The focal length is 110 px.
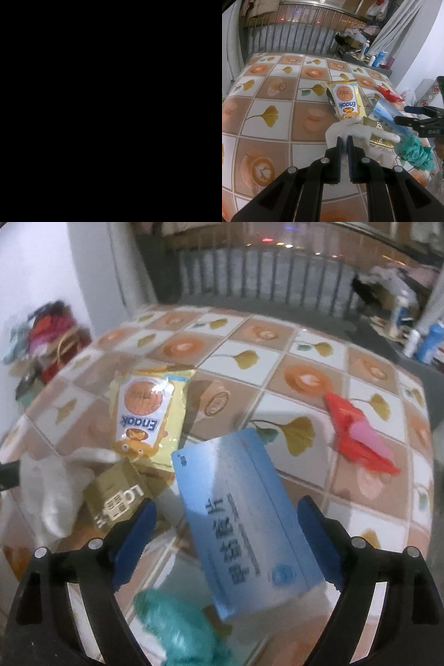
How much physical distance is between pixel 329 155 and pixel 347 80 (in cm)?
32.0

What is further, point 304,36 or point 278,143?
point 304,36

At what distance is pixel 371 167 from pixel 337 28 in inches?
92.57

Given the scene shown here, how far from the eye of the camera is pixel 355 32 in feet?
4.049

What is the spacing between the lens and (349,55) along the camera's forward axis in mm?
985

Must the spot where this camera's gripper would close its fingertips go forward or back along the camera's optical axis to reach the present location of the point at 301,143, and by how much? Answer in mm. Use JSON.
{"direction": "forward", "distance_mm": 34}

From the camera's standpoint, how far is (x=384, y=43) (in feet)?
3.480

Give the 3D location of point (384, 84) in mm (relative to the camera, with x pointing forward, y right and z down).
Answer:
(443, 241, -126)

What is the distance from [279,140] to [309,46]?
2.244 m

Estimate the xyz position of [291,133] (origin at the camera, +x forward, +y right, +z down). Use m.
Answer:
(0.170, -0.072, 0.038)

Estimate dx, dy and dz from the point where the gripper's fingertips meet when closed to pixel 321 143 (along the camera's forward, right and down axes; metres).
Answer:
(0.044, -0.032, 0.016)

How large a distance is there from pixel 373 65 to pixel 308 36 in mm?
1584

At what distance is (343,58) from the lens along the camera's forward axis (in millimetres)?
1065

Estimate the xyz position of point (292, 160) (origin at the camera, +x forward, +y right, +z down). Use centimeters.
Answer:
(13.8, -6.3, 7.4)

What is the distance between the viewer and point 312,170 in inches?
2.45

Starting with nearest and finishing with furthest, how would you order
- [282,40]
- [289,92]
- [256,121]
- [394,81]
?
1. [256,121]
2. [289,92]
3. [394,81]
4. [282,40]

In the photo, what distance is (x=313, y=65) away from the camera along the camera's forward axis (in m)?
0.373

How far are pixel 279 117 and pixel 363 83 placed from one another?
319 millimetres

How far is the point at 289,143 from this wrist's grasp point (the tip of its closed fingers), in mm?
89

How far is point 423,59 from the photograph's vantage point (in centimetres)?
89.1

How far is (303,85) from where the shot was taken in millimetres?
271

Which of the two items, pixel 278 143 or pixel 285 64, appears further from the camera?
pixel 285 64

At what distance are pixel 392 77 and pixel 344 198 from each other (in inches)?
59.67

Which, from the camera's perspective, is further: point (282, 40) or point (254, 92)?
point (282, 40)

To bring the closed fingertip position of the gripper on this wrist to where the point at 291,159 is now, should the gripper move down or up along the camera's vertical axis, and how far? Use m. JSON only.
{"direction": "down", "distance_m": 0.032}

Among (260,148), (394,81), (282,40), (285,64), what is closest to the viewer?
(260,148)

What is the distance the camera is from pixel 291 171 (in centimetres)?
6.1
